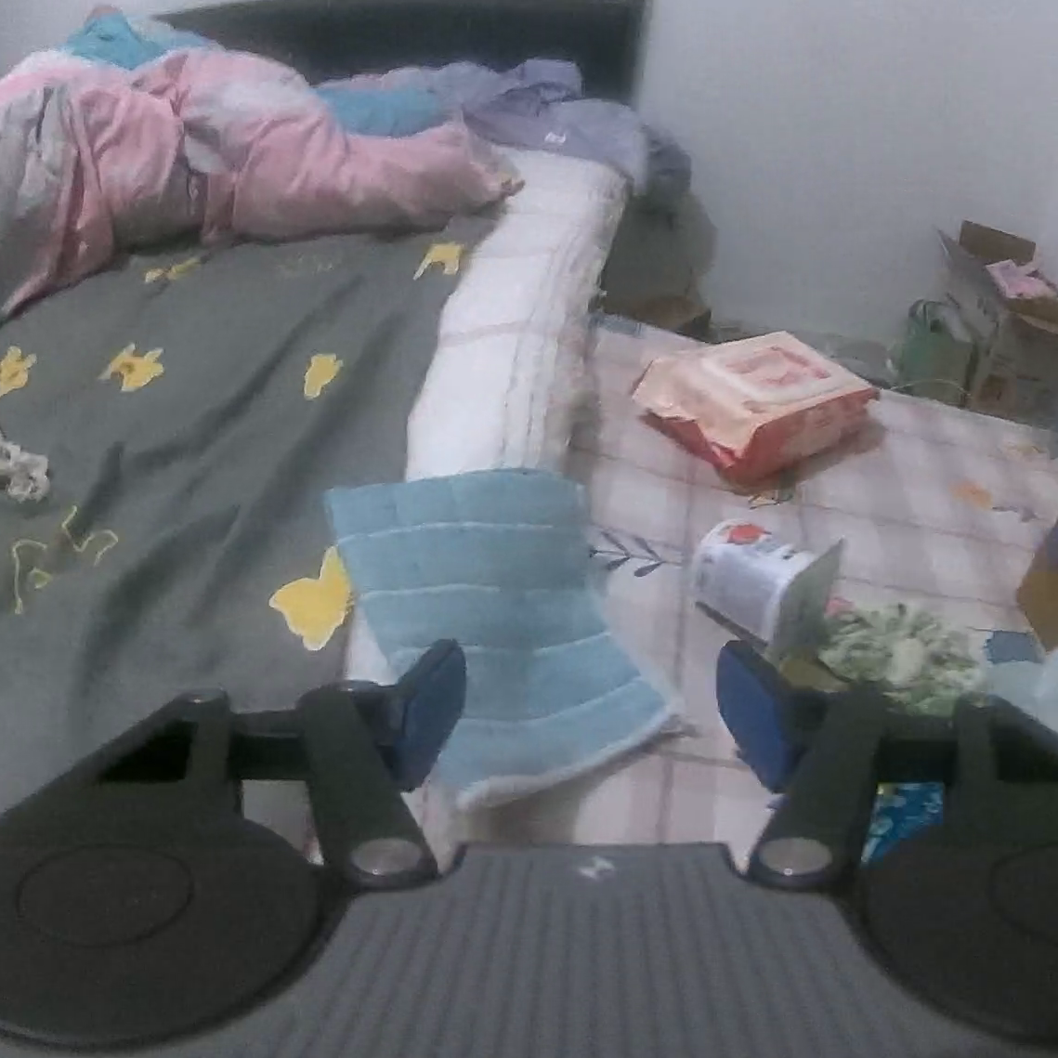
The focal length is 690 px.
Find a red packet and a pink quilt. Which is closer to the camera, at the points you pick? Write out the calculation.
Red packet: at (759, 398), depth ≈ 46.5 cm
Pink quilt: at (121, 166), depth ≈ 61.1 cm
Compare the depths: 46.5 < 61.1
Closer: red packet
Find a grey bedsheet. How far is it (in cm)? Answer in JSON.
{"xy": [214, 436], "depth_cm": 36.8}
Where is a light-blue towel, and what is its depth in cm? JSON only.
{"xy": [492, 602], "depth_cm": 27.4}
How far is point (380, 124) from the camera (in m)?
1.006
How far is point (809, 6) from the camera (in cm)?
137.0
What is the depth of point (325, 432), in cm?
35.4
